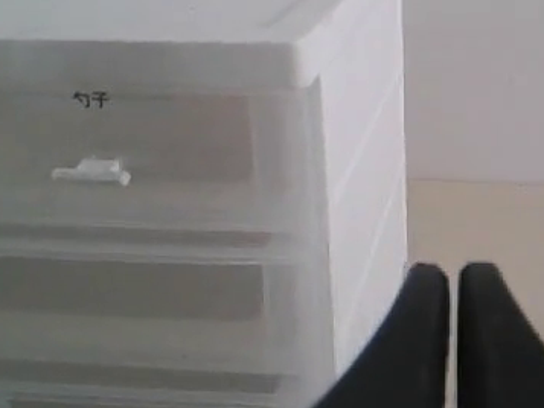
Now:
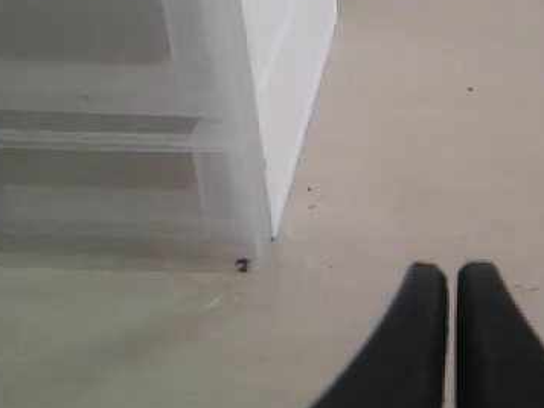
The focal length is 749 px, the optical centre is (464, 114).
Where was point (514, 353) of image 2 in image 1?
on the gripper
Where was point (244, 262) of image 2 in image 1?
out of view
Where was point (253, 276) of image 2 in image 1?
out of view
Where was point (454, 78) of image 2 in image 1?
hidden
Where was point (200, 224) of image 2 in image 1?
out of view
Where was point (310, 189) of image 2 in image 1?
out of view
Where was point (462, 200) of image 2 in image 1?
out of view
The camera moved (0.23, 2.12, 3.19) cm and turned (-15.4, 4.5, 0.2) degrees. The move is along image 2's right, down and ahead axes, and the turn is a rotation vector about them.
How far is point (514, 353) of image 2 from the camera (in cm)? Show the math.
Same point in image 1: it moves with the camera, so can't triangulate
Depth by eye ~ 8.7 cm
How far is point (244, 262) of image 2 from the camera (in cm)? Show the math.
Same point in image 1: out of view, so can't triangulate
Depth by eye ~ 30.1 cm
